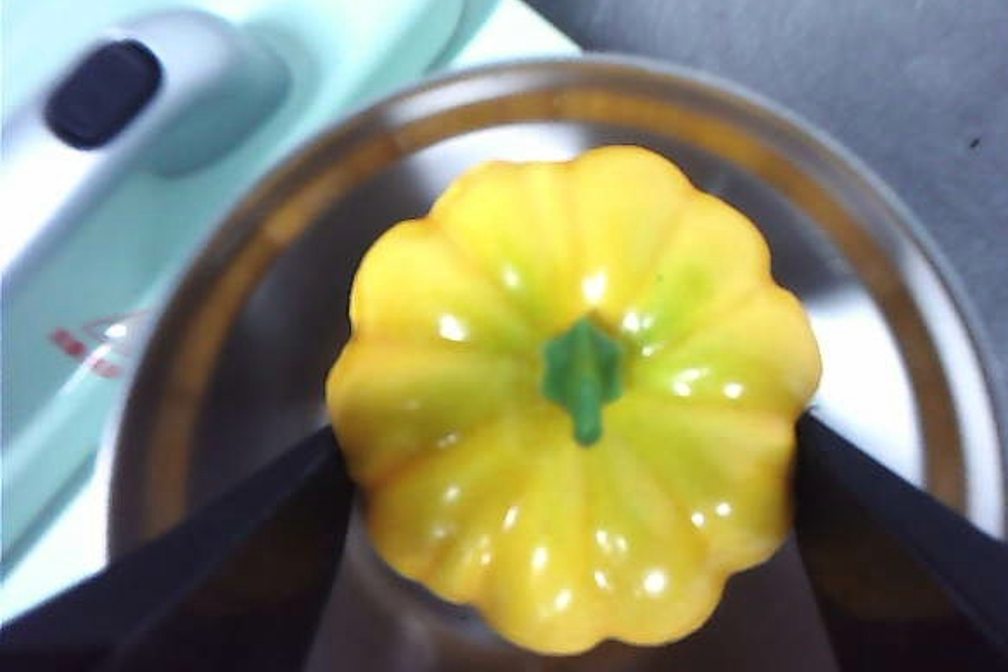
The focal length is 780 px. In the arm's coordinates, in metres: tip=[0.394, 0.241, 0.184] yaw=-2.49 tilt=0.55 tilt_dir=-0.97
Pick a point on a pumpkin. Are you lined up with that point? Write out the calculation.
Pumpkin: pixel (578, 396)
Spot straight below the gripper: (573, 442)
Offset right in the image ~ -0.001 m
Offset up in the image ~ 0.007 m
Image right, in the arm's axes = (cos(yaw), sin(yaw)) = (cos(-2.49), sin(-2.49)) = (-0.795, -0.606)
Image up, in the arm's axes = (-sin(yaw), cos(yaw)) = (0.606, -0.795)
Move = offset right * image right + offset up * image up = -0.001 * (-0.795, -0.606) + 0.007 * (0.606, -0.795) = (0.005, -0.005) m
Target = tip + move = (0.394, 0.241) + (0.005, -0.005) = (0.399, 0.236) m
Distance to move = sqrt(0.005**2 + (-0.005)**2) = 0.007 m
Lined up (within 0.02 m)? 0.007 < 0.02, so yes
